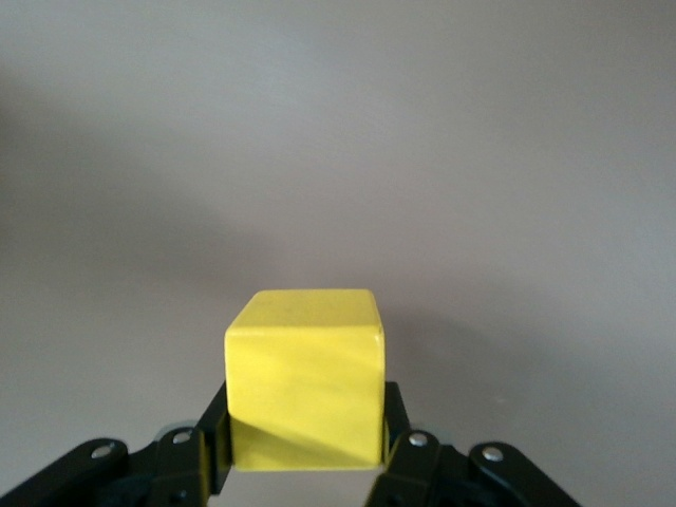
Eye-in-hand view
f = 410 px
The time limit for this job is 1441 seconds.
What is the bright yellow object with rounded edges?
A yellow block.
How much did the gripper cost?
Can't tell from the photo.
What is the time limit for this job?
The time limit for this job is 1441 seconds.
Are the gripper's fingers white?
No, the gripper's fingers are black.
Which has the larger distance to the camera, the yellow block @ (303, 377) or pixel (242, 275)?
Pixel (242, 275) is the more distant one.
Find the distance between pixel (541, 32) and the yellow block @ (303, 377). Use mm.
Just about 259 millimeters.
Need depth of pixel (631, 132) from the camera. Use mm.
258 millimeters, roughly.
